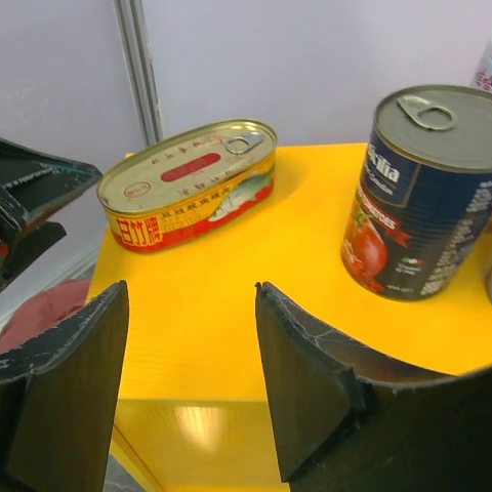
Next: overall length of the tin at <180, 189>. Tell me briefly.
I'd guess 13.3 cm.
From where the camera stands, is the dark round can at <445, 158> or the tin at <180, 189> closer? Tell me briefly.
The dark round can is closer to the camera.
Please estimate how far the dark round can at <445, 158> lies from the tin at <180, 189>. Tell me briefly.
The distance is about 16.3 cm.
